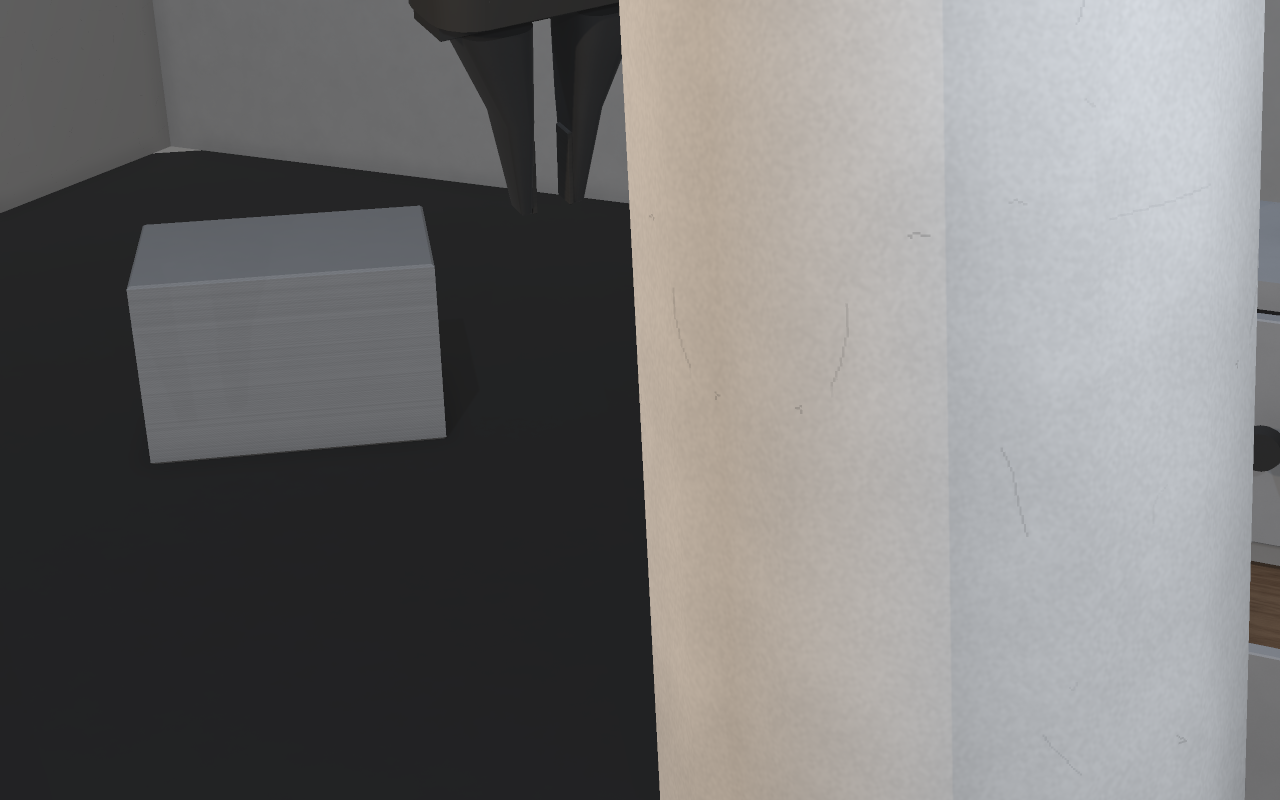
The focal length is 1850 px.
What is the distance between the point at (272, 598) and the point at (563, 655), measured point to point in m? Just the number. Answer: 0.43
What is the distance between the point at (269, 497) and the point at (104, 689), measured point to point in m? Just the number. Answer: 0.54
What is the distance between the point at (1103, 516) and the point at (585, 671), measured point to point in m? Just the number. Answer: 2.12
What depth does the camera see the point at (563, 655) at in m? Just the number. Answer: 2.33
How far from the camera would you say the point at (104, 689) is in m? Just the number. Answer: 2.28
